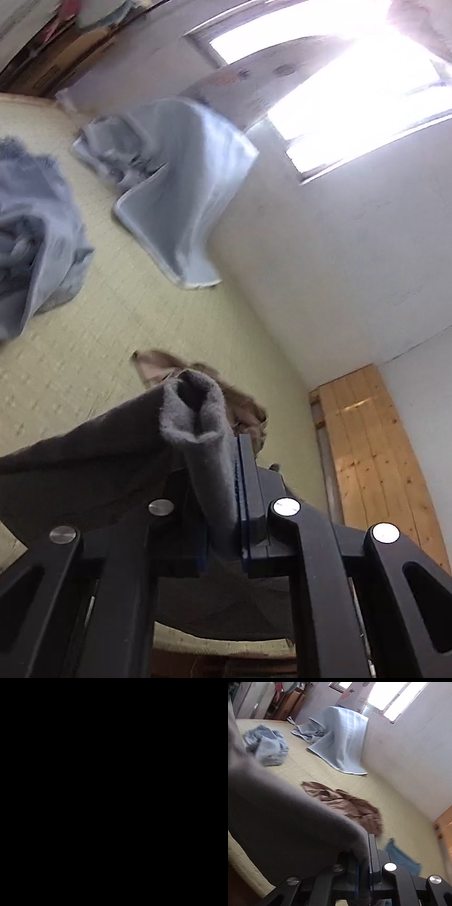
The 3D distance between the grey garment at [270, 816] and the surface at [449, 795] comes to 1.75 m.
Of the surface at [417, 729] and the grey garment at [270, 816], the shallower in depth is the grey garment at [270, 816].
Seen from the camera, the surface at [284, 794] lies at a depth of 0.09 m.
In camera coordinates, the surface at [404, 739] has a depth of 1.35 m.
